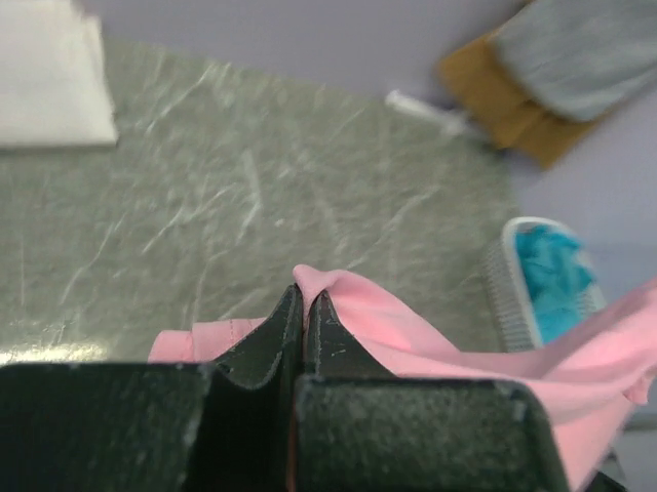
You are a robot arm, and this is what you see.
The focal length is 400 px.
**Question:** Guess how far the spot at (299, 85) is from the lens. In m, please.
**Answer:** 0.726 meters

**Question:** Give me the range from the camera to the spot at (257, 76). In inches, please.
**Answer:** 27.0 inches

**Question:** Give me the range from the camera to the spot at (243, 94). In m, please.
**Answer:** 0.658 meters

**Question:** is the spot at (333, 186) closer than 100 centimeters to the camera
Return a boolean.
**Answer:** true

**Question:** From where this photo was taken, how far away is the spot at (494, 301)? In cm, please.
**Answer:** 76.0 centimeters

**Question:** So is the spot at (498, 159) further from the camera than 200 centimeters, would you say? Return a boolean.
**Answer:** false

